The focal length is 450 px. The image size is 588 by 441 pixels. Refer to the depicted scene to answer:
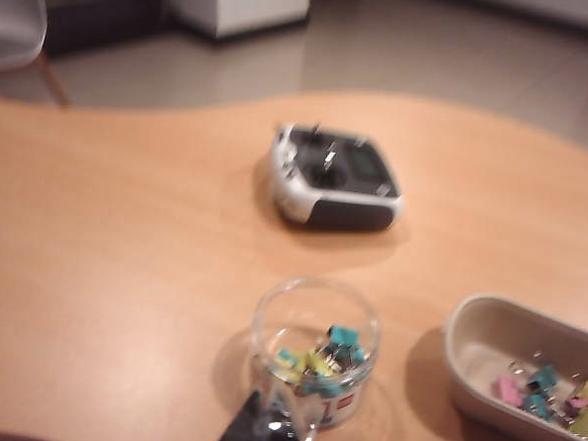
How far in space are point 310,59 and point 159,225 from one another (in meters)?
2.997

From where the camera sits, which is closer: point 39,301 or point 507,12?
point 39,301

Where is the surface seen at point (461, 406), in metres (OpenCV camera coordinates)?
(0.132, 0.147, 0.351)

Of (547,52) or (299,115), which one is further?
(547,52)

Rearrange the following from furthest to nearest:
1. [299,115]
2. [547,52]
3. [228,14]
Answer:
1. [547,52]
2. [228,14]
3. [299,115]

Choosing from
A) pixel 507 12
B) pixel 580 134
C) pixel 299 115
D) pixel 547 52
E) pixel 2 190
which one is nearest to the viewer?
pixel 2 190

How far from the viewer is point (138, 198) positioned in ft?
1.845

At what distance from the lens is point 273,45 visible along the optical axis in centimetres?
346.1

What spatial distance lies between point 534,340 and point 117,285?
1.283ft

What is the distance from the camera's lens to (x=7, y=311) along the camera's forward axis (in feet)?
1.355

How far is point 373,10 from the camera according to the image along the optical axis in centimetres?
445.8

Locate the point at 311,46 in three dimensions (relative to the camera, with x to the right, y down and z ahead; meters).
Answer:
(0.139, -1.352, 3.507)

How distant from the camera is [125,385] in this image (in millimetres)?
362

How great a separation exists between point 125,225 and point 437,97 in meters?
2.731

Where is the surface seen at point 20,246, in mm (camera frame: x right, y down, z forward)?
(-286, 27, 481)

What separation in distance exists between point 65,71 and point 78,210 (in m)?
2.663

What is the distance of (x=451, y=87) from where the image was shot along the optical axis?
9.982 feet

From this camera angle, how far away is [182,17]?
3318 mm

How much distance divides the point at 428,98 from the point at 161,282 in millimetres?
2745

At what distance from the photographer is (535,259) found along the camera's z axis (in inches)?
20.58

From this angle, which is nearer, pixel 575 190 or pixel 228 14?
pixel 575 190

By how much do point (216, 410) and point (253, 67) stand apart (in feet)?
9.748

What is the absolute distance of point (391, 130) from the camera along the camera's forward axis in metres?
0.768
